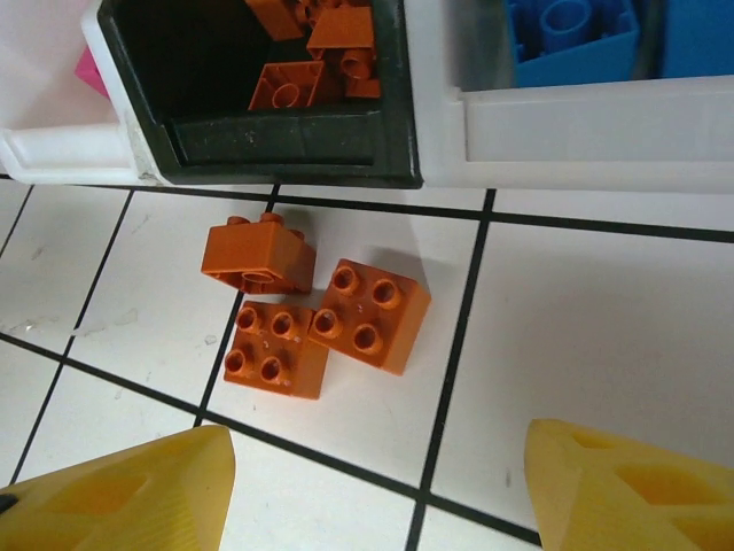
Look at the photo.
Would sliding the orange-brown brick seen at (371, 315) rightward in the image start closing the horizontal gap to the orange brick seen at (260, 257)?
No.
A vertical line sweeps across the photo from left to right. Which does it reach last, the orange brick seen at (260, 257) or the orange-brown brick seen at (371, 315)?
The orange-brown brick.
